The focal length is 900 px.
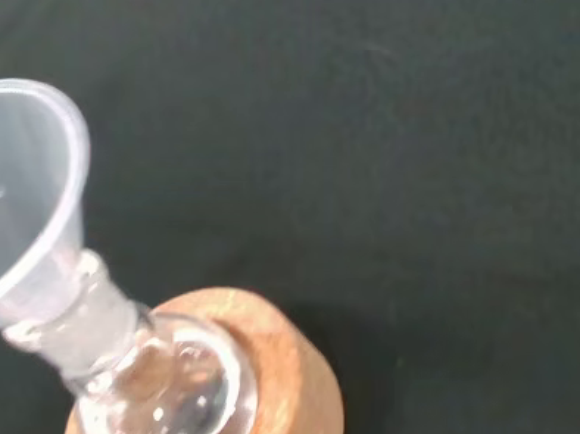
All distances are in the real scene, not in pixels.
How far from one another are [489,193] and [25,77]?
0.284m

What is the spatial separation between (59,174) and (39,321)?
3.4cm

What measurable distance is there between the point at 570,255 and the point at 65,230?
0.510ft

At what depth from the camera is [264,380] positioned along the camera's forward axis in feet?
0.824

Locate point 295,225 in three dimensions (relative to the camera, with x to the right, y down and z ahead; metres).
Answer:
(0.002, 0.003, 0.327)

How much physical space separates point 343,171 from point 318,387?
0.325 feet

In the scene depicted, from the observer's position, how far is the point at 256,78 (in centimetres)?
39.0

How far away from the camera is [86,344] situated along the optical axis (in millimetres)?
224

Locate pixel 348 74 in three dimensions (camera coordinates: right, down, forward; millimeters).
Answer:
(24, -58, 363)

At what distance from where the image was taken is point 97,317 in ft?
0.723

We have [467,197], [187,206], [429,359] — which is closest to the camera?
[429,359]

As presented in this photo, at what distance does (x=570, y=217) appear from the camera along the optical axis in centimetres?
27.5

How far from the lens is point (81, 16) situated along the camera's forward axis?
1.614 feet

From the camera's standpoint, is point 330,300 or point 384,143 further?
point 384,143

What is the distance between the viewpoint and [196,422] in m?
0.243

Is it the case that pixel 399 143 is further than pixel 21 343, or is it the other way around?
pixel 399 143

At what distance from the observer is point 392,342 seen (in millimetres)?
278

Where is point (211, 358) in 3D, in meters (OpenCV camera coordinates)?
(-0.022, 0.039, 0.252)

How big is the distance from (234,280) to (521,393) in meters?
0.117

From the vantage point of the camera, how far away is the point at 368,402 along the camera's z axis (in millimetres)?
270

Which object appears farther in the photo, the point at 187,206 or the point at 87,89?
the point at 87,89

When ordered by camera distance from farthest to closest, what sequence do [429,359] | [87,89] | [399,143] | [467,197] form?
1. [87,89]
2. [399,143]
3. [467,197]
4. [429,359]

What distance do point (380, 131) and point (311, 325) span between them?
8.3 cm
